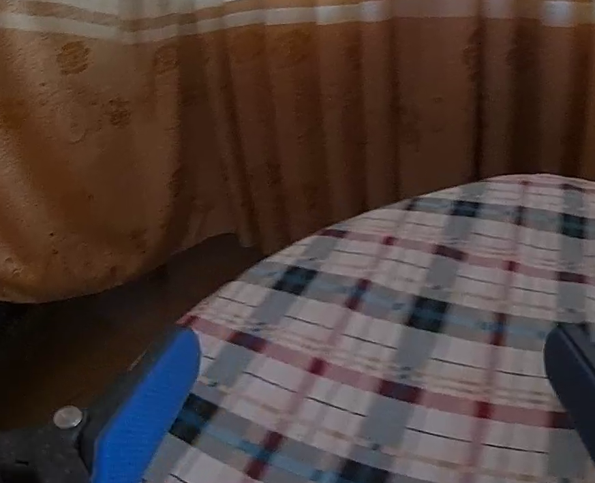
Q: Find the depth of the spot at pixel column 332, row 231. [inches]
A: 11.5 inches
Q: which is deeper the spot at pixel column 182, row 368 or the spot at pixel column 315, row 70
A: The spot at pixel column 315, row 70
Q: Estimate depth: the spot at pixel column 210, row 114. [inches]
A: 43.1 inches
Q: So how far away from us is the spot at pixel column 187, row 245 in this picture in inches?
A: 50.2 inches
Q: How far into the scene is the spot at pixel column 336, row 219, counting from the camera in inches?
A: 34.6 inches
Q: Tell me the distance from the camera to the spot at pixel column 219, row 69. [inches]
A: 39.3 inches
